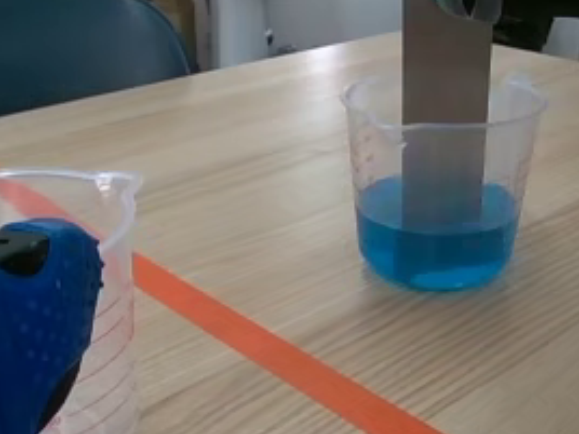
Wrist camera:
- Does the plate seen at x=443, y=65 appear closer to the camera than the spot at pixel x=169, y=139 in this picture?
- yes
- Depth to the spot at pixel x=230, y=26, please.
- Depth: 2.692 m.
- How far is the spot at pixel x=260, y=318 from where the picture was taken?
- Around 0.383 m.
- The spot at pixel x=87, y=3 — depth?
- The camera is 0.779 m from the spot at pixel x=87, y=3.
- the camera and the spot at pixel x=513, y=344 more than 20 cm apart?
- yes
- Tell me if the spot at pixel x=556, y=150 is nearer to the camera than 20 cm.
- no
